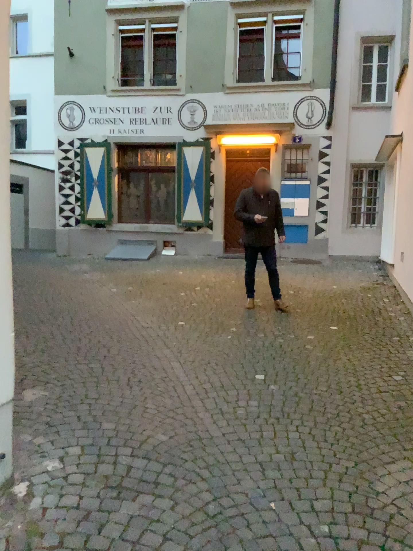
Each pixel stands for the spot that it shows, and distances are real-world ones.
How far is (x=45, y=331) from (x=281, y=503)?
2872 mm

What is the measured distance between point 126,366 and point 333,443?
67.3 inches

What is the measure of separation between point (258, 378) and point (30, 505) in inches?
76.5

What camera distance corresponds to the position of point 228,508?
1986 mm

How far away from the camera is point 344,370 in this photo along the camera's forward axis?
3582 millimetres

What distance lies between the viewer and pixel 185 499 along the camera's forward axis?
2016 millimetres

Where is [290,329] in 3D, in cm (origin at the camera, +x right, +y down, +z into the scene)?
(87, 61, 467)

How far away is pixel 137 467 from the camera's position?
7.29ft

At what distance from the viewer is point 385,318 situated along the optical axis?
4.92 m

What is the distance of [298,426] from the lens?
2.74 meters

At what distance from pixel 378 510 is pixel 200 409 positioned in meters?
1.25

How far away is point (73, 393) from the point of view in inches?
117

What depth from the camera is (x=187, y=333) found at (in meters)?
4.53

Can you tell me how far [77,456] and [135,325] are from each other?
248cm

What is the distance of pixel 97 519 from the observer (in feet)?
6.03

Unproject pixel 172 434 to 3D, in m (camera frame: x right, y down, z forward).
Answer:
(-0.19, 0.94, 2.59)

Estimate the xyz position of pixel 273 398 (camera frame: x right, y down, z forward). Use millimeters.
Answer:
(463, 881, 3127)
